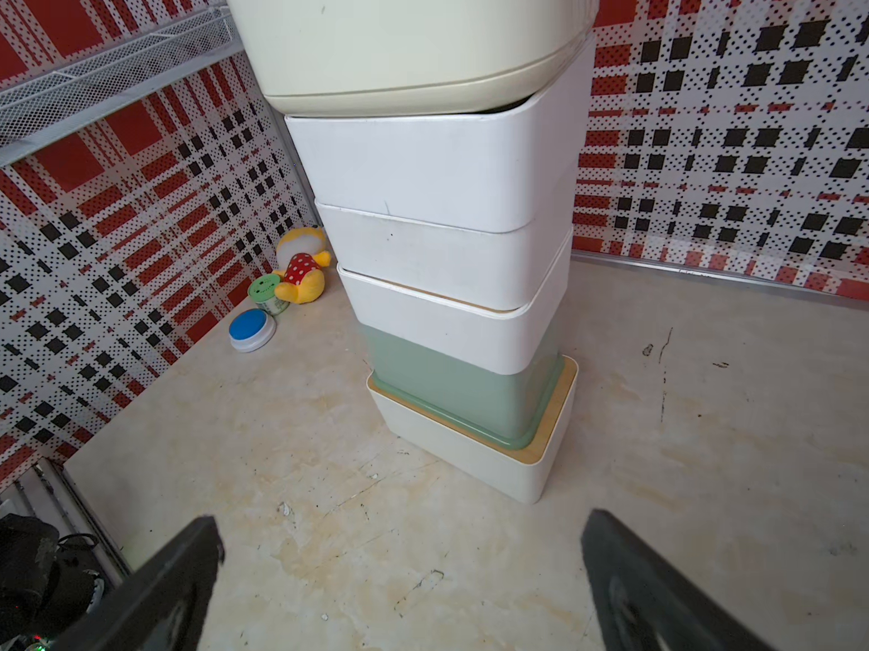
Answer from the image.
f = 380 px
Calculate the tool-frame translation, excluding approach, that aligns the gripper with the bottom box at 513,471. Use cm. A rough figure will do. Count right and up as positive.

[12, -19]

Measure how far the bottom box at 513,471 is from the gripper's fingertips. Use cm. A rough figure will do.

31

